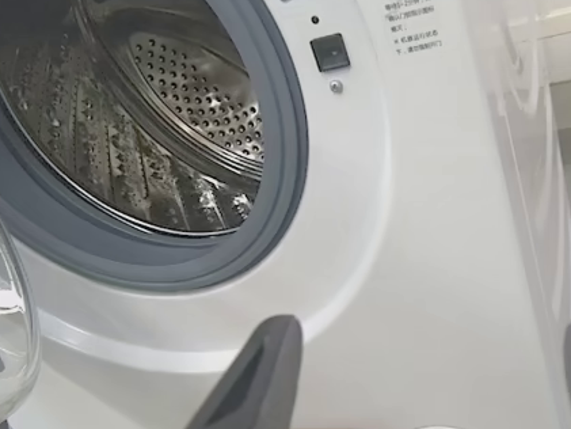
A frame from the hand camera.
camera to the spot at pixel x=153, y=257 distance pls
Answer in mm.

It's 640 millimeters away.

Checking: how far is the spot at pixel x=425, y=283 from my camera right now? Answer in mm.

500 millimeters, roughly.

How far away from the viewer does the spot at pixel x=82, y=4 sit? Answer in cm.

That's 91.5 centimeters.

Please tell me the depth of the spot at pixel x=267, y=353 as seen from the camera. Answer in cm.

9.9 centimeters or so.

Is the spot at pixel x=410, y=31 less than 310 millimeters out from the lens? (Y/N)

N.

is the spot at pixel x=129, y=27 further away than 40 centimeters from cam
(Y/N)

Y.

